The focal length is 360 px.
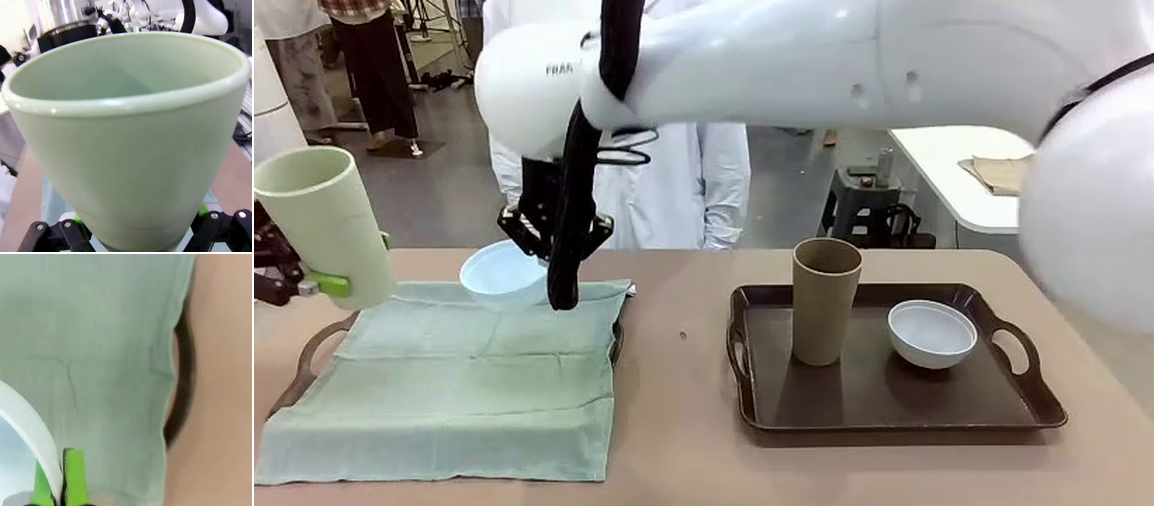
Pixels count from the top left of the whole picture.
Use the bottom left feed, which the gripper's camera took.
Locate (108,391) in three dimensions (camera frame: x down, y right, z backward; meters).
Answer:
(0.009, -0.014, -0.277)

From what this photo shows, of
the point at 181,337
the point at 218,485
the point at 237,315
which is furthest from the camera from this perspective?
the point at 218,485

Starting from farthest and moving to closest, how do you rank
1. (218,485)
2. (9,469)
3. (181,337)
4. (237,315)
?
(218,485), (237,315), (181,337), (9,469)

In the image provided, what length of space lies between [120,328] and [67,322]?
0.039m

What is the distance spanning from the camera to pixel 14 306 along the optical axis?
0.257 metres

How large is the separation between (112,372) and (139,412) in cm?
3.6

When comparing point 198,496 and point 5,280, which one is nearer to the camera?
point 5,280

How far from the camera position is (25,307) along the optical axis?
25.8 centimetres

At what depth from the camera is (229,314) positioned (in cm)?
26.7

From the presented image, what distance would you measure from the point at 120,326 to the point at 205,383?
0.082 metres

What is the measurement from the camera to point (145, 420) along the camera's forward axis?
0.272 metres

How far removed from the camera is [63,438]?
29.0 cm

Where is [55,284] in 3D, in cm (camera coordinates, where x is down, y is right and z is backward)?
(-6.9, -5.0, -25.3)

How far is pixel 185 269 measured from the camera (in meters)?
0.230

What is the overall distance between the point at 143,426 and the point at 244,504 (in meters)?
0.142

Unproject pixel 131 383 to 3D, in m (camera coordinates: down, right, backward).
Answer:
(0.002, 0.004, -0.272)

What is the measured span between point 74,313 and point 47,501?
0.170 metres

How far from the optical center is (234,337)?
273mm

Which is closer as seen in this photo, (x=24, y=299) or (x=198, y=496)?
(x=24, y=299)

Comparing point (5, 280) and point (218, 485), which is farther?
point (218, 485)

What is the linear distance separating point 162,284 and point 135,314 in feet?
0.097

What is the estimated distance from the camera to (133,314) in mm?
256

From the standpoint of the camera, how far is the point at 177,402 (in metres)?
0.253
